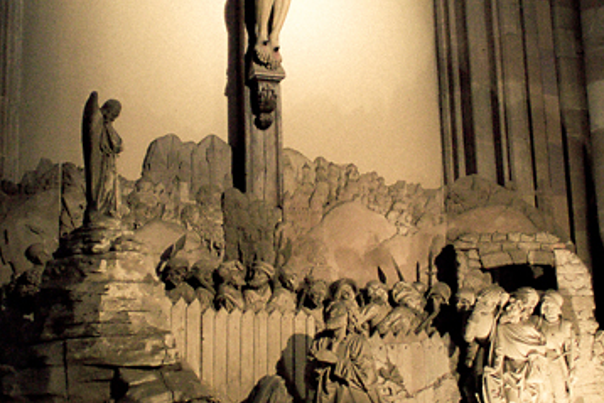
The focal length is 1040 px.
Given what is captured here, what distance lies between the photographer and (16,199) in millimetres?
7671

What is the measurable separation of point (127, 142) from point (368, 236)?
215 centimetres

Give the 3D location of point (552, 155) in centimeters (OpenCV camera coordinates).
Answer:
(224, -42, 952)

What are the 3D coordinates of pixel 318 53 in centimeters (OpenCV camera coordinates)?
(14, -135, 941)

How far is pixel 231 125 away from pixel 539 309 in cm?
305

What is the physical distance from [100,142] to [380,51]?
3.74 m

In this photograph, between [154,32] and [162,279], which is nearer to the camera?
[162,279]

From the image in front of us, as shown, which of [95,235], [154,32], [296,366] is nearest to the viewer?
[95,235]

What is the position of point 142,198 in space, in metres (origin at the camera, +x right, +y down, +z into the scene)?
(-1.24, -0.03, 8.02)

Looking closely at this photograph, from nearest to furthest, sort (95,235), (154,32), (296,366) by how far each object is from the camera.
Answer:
1. (95,235)
2. (296,366)
3. (154,32)

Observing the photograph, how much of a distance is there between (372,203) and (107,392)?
141 inches

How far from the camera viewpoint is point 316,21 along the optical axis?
31.1ft

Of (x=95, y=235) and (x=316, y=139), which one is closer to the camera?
(x=95, y=235)

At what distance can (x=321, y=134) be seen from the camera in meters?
9.20

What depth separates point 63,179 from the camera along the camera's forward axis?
7842 millimetres

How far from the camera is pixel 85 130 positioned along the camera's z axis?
673 cm

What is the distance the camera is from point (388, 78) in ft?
31.5

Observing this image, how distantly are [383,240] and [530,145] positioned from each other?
1736 mm

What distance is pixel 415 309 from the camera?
7391 millimetres

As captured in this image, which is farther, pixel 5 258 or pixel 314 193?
pixel 314 193

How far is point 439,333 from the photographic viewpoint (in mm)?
7557

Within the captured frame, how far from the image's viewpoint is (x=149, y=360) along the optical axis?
601 cm

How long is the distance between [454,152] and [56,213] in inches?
147
